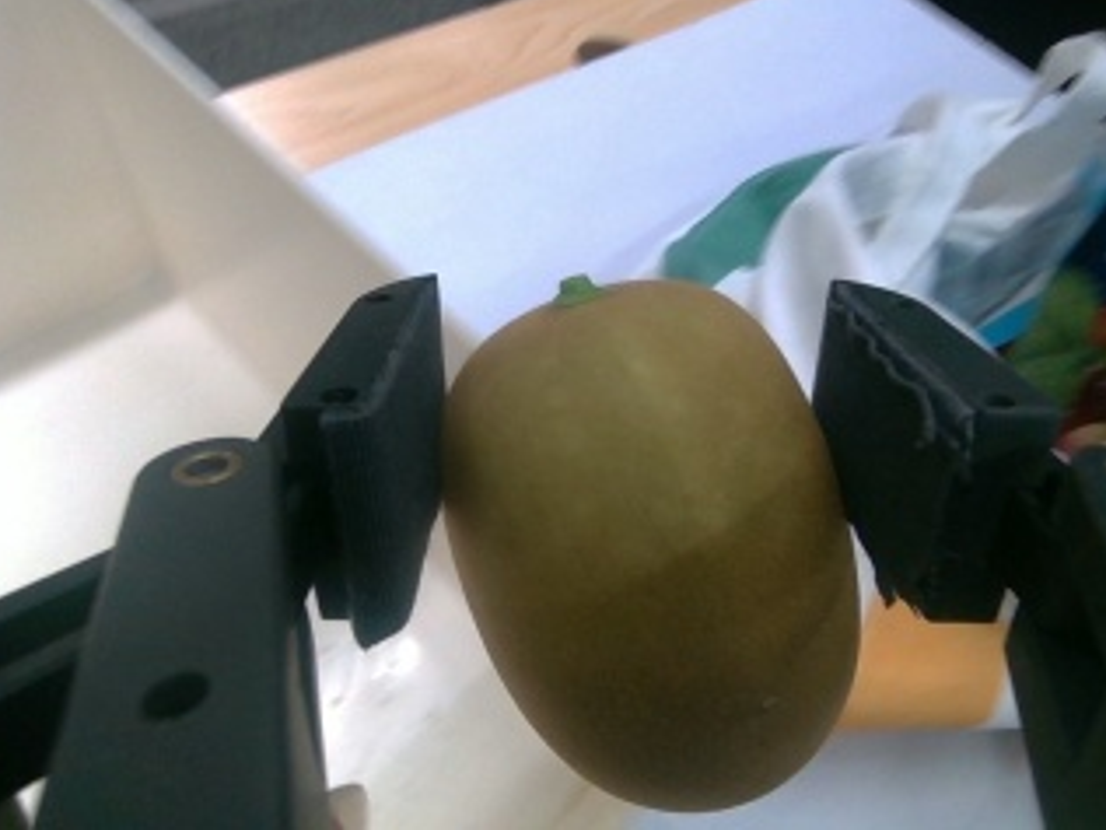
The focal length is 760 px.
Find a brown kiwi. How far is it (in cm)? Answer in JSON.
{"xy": [645, 551], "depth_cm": 8.8}
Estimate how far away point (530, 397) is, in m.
0.10
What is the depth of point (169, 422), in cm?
28.5
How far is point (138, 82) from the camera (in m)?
0.21
